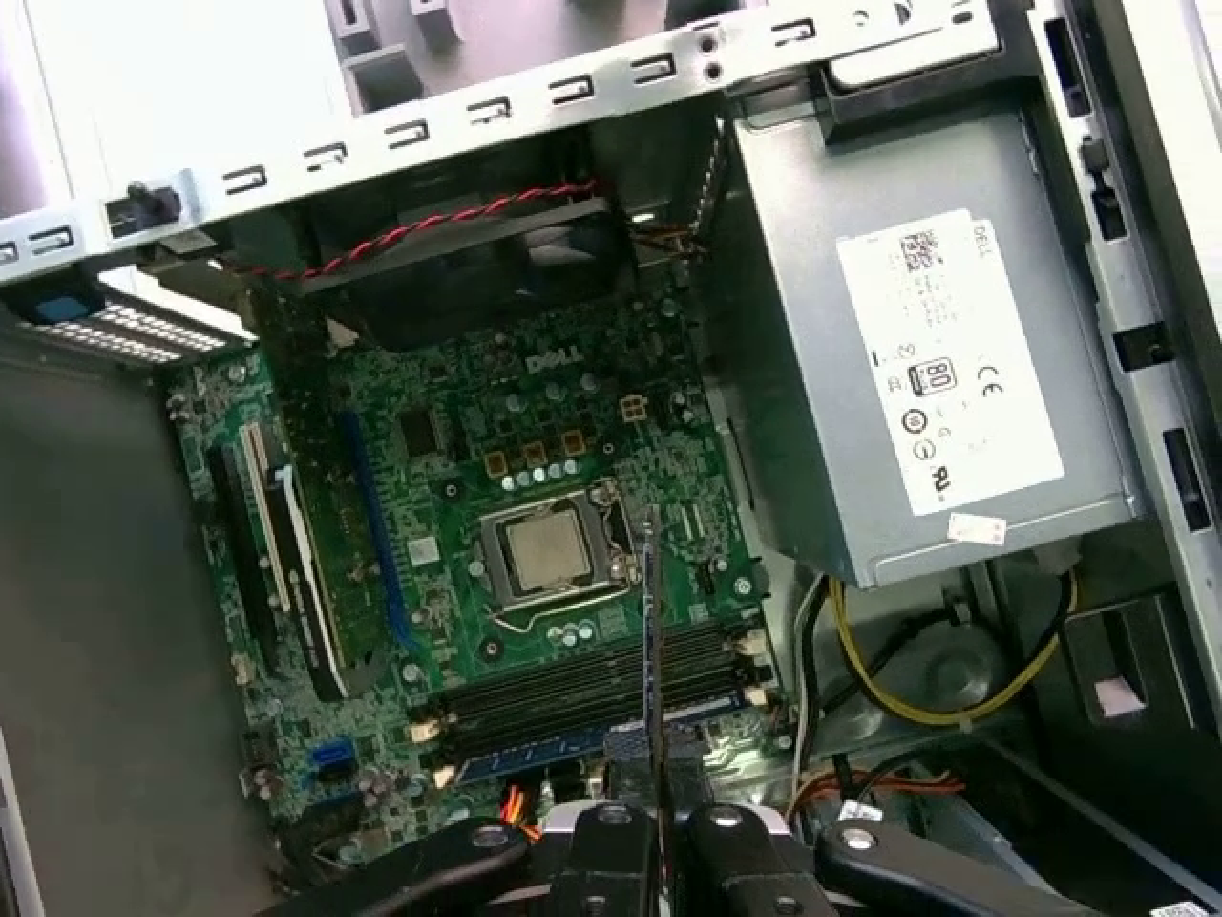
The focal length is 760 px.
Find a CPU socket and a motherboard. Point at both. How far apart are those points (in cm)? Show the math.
CPU socket: pixel (558, 549), depth ≈ 34.2 cm
Motherboard: pixel (422, 516), depth ≈ 34.9 cm
Gap across the image ≈ 6.4 cm
Depth gap = 34.9 - 34.2 = 0.7 cm
Total distance = sqrt(gap across the image^2 + depth gap^2) = sqrt(6.4^2 + 0.7^2) = 6.4 cm
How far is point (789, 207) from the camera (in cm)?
20.8
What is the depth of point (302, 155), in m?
0.194
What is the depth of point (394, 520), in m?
0.350
